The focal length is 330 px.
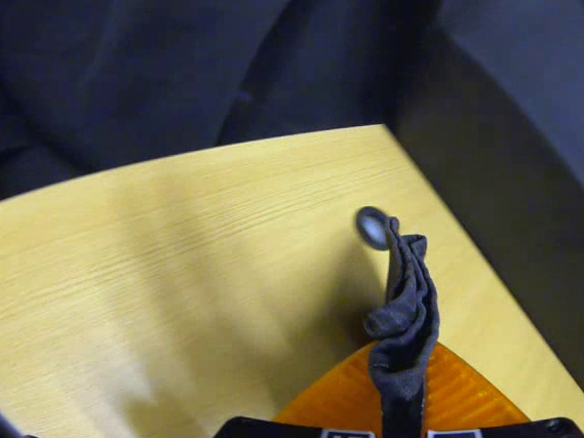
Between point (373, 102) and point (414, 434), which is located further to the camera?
point (373, 102)

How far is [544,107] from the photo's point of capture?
242mm

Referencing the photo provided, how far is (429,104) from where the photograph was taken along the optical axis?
1.170 feet

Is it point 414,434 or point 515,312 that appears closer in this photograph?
point 414,434

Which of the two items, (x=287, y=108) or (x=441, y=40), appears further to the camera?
(x=287, y=108)

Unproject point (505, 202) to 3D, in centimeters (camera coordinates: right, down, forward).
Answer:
(24.6, -2.1, 32.2)

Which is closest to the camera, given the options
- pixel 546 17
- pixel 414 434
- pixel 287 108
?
pixel 414 434

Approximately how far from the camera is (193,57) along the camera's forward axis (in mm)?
452

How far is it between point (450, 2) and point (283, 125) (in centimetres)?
36.3

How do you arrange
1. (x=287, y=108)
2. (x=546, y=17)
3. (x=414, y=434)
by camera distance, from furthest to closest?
1. (x=287, y=108)
2. (x=546, y=17)
3. (x=414, y=434)

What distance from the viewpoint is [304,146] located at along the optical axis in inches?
14.21

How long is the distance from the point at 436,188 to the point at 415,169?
4.1 centimetres

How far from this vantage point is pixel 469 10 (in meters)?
0.260

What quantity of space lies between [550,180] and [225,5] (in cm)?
51.1

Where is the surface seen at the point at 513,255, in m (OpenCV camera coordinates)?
(0.270, 0.056, 0.337)

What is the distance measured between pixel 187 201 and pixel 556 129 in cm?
36.4

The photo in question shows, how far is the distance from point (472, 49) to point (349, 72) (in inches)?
8.36

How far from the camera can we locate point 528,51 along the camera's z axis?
231mm

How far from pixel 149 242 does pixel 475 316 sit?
1.137 ft

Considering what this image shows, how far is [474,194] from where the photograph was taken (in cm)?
35.4

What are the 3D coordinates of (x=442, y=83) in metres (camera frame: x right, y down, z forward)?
(0.167, -0.186, 0.328)

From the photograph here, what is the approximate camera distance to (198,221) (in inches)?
10.51

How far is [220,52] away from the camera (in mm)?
448
